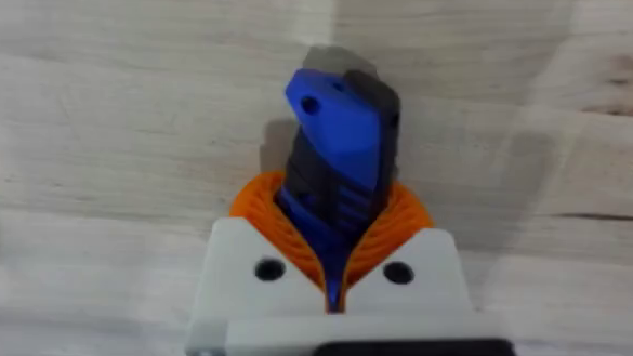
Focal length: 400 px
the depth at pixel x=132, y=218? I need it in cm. Estimated at 22.0 cm.
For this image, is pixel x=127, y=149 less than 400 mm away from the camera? Yes
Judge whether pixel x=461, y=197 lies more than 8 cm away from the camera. Yes
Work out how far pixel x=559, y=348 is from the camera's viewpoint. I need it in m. Roughly 0.281 m.
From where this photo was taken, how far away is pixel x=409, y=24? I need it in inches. Its depth is about 6.1 in.
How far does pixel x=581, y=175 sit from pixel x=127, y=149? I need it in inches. Straight line: 8.8 in.
